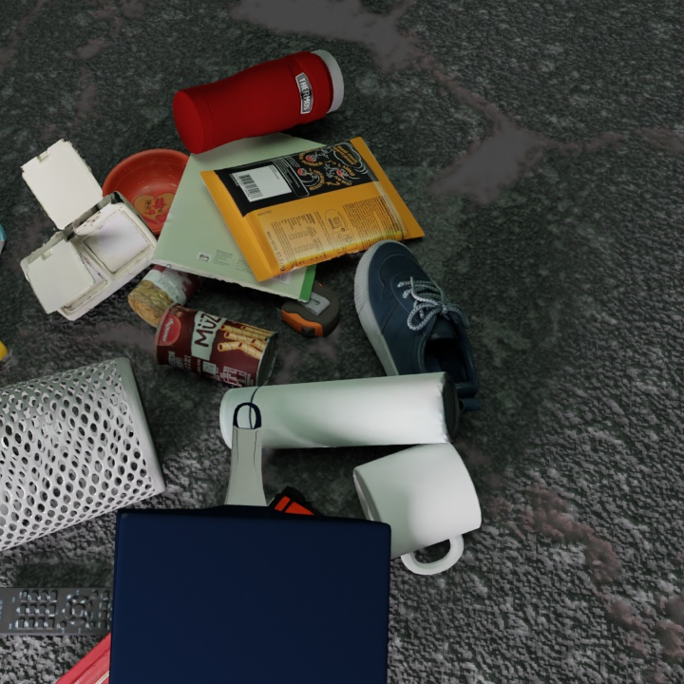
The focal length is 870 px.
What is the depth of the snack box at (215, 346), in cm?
94.7
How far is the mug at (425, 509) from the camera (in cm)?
83.0
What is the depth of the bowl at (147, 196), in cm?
107.2
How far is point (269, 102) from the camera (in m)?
1.03
